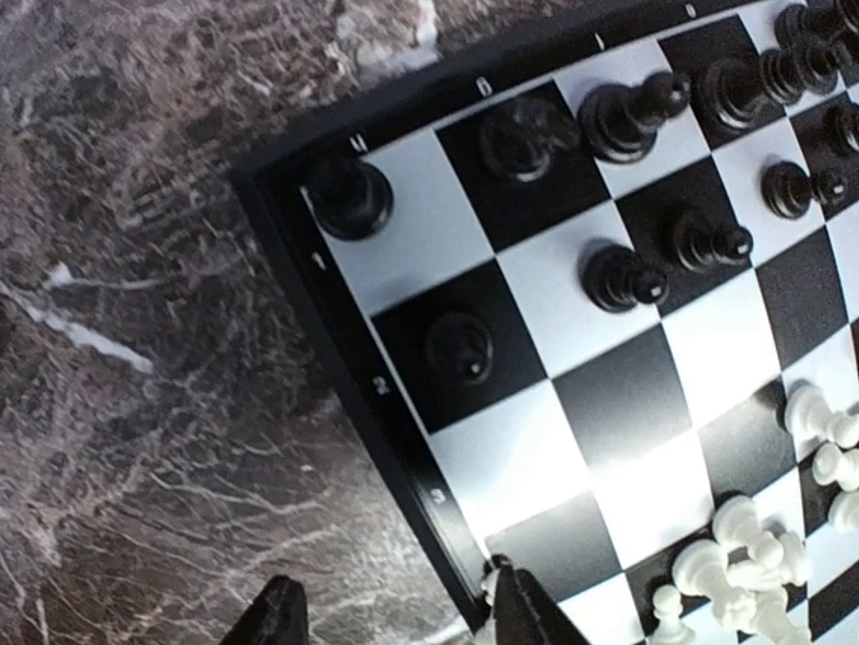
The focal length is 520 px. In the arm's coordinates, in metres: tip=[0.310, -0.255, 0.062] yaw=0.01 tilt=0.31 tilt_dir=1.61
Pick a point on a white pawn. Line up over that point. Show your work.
White pawn: pixel (811, 418)
Going straight down, the gripper lands at: (401, 521)
Offset right in the image ≈ 0.113 m
Offset up in the image ≈ 0.023 m
Image right, in the arm's axes = (cos(yaw), sin(yaw)) = (cos(0.01), sin(0.01)) = (1.000, 0.010)
Image up, in the arm's axes = (-sin(yaw), cos(yaw)) = (-0.010, 1.000)
Move = offset right * image right + offset up * image up = 0.113 * (1.000, 0.010) + 0.023 * (-0.010, 1.000) = (0.113, 0.024) m
New position = tip + move = (0.310, -0.255) + (0.113, 0.024) = (0.423, -0.231) m
Length of the move = sqrt(0.113^2 + 0.024^2) = 0.116 m
Lined up to begin with (within 0.02 m)? 0.116 >= 0.02, so no
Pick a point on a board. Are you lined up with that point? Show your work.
Board: pixel (581, 464)
Going straight down, the gripper lands at: (401, 521)
Offset right in the image ≈ 0.045 m
Offset up in the image ≈ 0.015 m
Image right, in the arm's axes = (cos(yaw), sin(yaw)) = (cos(0.01), sin(0.01)) = (1.000, 0.010)
Image up, in the arm's axes = (-sin(yaw), cos(yaw)) = (-0.010, 1.000)
Move = offset right * image right + offset up * image up = 0.045 * (1.000, 0.010) + 0.015 * (-0.010, 1.000) = (0.045, 0.015) m
New position = tip + move = (0.310, -0.255) + (0.045, 0.015) = (0.355, -0.240) m
Length of the move = sqrt(0.045^2 + 0.015^2) = 0.047 m
Lined up (within 0.02 m)? 0.047 >= 0.02, so no
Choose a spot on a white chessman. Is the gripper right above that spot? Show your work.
White chessman: pixel (737, 527)
Going straight down, the gripper lands at: (401, 521)
Offset right in the image ≈ 0.093 m
Offset up in the image ≈ -0.007 m
Image right, in the arm's axes = (cos(yaw), sin(yaw)) = (cos(0.01), sin(0.01)) = (1.000, 0.010)
Image up, in the arm's axes = (-sin(yaw), cos(yaw)) = (-0.010, 1.000)
Move = offset right * image right + offset up * image up = 0.093 * (1.000, 0.010) + (-0.007) * (-0.010, 1.000) = (0.093, -0.006) m
New position = tip + move = (0.310, -0.255) + (0.093, -0.006) = (0.403, -0.261) m
Length of the move = sqrt(0.093^2 + (-0.006)^2) = 0.093 m
Lined up (within 0.02 m)? 0.093 >= 0.02, so no
